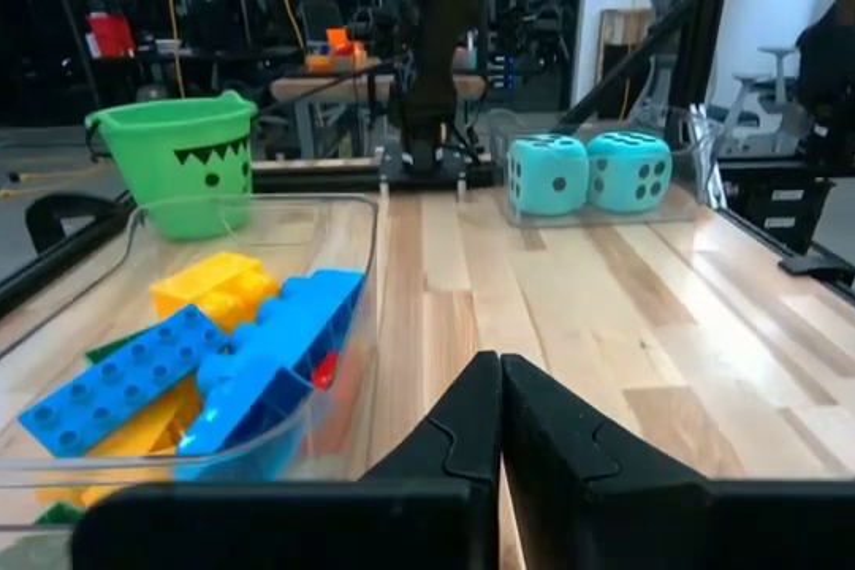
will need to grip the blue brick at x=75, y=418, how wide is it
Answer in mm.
about 31 millimeters
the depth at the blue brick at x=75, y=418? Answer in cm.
about 24.5 centimeters
